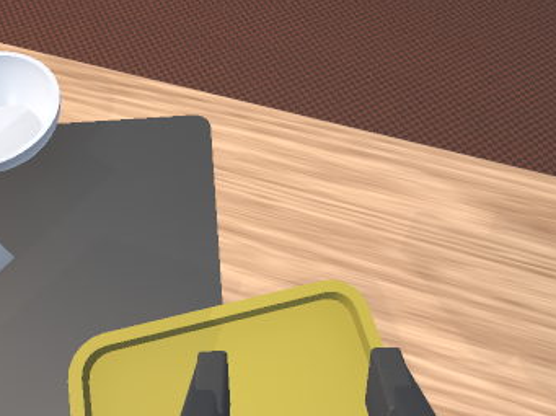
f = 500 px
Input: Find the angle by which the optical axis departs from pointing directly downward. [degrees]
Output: 28
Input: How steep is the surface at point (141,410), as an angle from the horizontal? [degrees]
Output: 0
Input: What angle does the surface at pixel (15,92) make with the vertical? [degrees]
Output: 42
